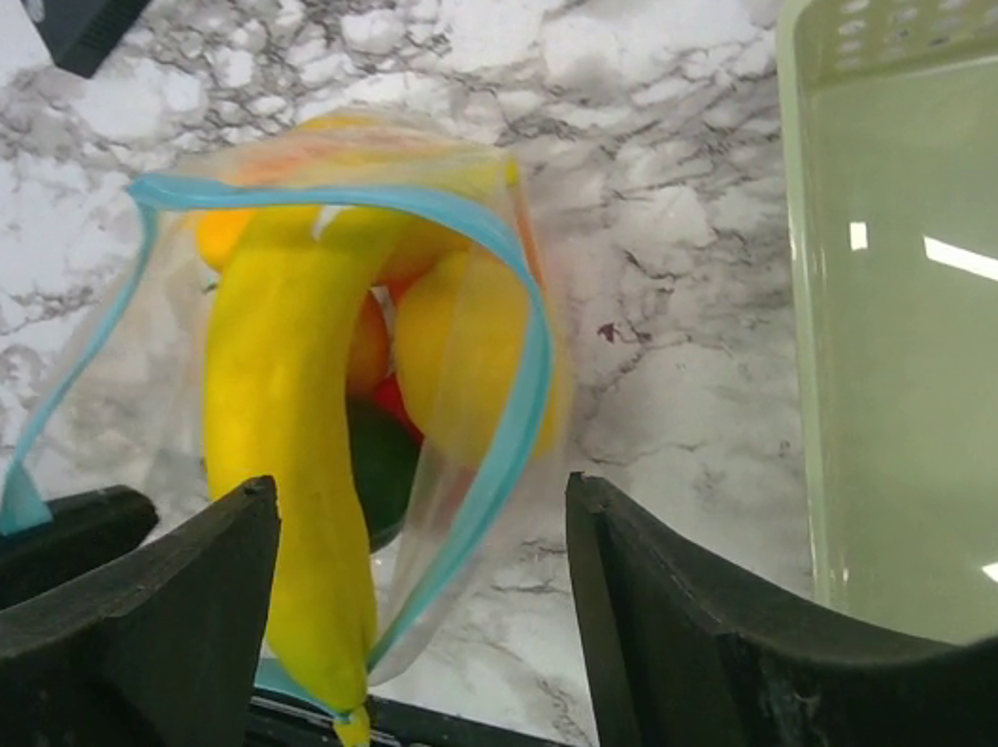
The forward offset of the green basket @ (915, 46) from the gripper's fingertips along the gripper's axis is 192 millimeters.
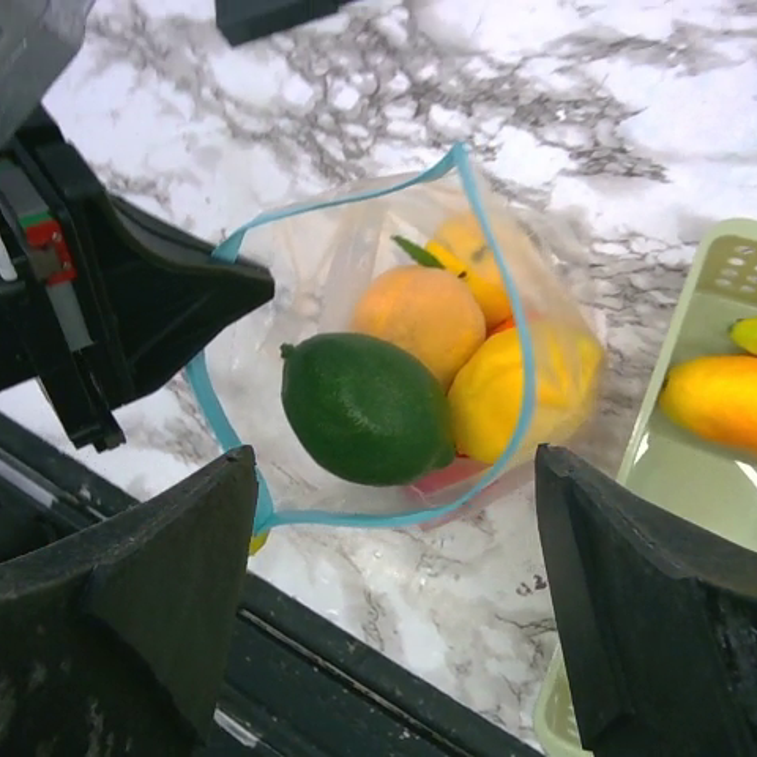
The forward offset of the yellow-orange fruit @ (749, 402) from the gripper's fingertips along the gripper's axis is 123 millimeters.
